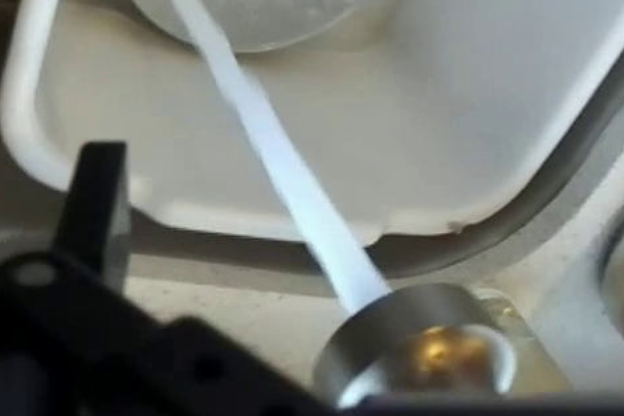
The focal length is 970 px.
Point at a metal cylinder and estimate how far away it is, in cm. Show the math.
Position in the image: (421, 343)
Edge pixels: (324, 350), (503, 335)
Size in the image = √((503 − 324)² + (350 − 335)²) = 180 px
Real size ≈ 4.6 cm
Distance = focal length × real size / size in the image = 970 × 4.6 / 180 = 24.8 cm
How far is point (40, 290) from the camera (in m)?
0.11
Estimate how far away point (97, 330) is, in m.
0.10
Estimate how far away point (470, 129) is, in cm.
57.6
